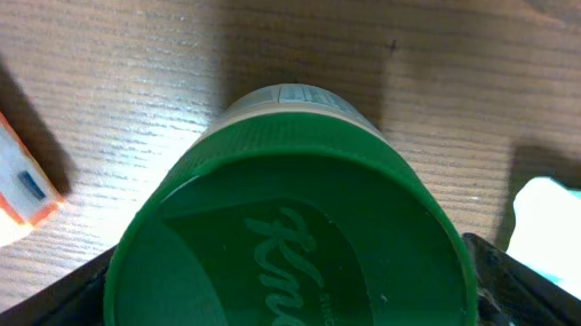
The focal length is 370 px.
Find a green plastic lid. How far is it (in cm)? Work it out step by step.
Pixel: (291, 245)
Opposite edges: (129, 227), (452, 227)
Apparent size = 452 − 129 = 323 px
Actual size ≈ 5.3 cm
Distance = focal length × actual size / apparent size = 370 × 5.3 / 323 = 6.1 cm
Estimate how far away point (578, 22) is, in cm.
13.5
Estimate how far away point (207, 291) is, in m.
0.065
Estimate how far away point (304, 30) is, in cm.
13.5
